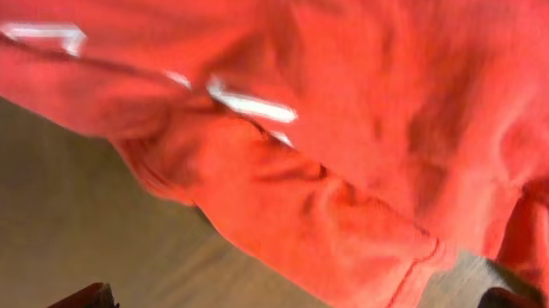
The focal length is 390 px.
The spot at (x=537, y=48) — depth in cm? Roughly is fine. Tell me briefly.
Answer:
Somewhere near 21 centimeters.
Guess how far the spot at (x=274, y=212) is from the lens. [cm] Roughly is fine. Tell me briefly.
Answer:
23 centimeters from the camera.
please estimate depth for the spot at (x=253, y=126)
[cm] Roughly is fine. Tell me briefly.
Answer:
It's about 22 centimeters away.
What is the distance between the camera and the spot at (x=488, y=145) in cm? Roughly is fine. Tell me briefly.
Answer:
Its depth is about 21 centimeters.
Depth of the spot at (x=391, y=187) from the viewer in cm? Roughly is fine. Tell me briefly.
Answer:
22 centimeters.
Based on this photo, what's the distance between the spot at (x=391, y=187) and the spot at (x=247, y=0) in cm? Roughly is fine. Tell me briefly.
Answer:
About 13 centimeters, straight-line.
